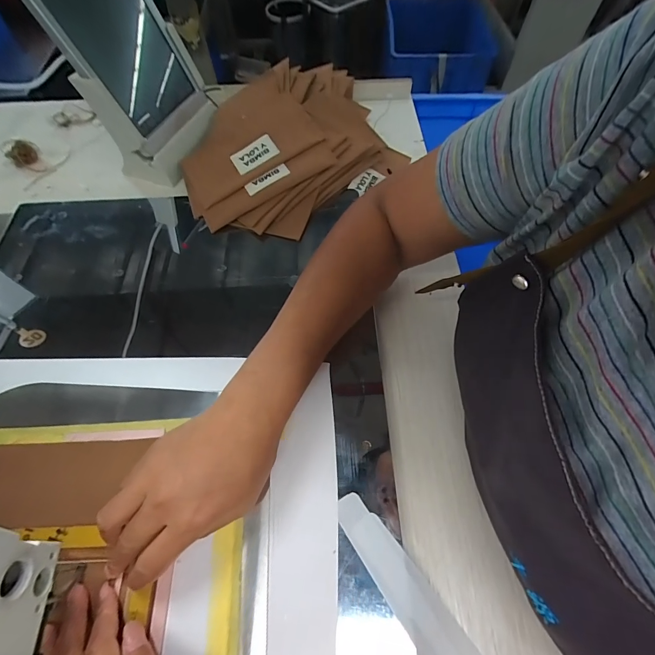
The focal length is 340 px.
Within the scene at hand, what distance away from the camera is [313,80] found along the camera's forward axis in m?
0.532

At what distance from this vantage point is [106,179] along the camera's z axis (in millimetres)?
511

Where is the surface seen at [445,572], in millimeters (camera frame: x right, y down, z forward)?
(94, 195, 271)

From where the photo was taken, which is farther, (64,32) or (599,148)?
(64,32)

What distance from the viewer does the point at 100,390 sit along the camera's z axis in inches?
13.12

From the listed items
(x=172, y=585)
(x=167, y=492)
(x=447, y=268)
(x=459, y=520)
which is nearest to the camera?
(x=167, y=492)

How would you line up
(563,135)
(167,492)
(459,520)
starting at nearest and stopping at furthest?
1. (563,135)
2. (167,492)
3. (459,520)

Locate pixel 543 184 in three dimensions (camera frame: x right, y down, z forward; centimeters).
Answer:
(13.8, -9.1, 21.8)

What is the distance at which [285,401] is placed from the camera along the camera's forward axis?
0.265 meters

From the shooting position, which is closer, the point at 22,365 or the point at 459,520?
the point at 459,520

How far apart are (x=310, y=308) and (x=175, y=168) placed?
348mm

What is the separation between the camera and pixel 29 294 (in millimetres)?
992

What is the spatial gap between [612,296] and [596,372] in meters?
0.041

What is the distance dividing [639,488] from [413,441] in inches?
6.55

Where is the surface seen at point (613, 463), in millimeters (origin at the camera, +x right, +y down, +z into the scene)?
(156, 74, 186)

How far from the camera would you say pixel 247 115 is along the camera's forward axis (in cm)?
48.9

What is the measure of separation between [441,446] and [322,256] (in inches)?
8.08

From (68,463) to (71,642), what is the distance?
0.431ft

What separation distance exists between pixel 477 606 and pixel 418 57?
191.6cm

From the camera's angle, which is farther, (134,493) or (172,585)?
(172,585)

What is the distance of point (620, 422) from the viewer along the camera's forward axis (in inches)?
7.28

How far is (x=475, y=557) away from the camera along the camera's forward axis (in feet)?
0.892

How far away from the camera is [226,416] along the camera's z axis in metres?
0.250
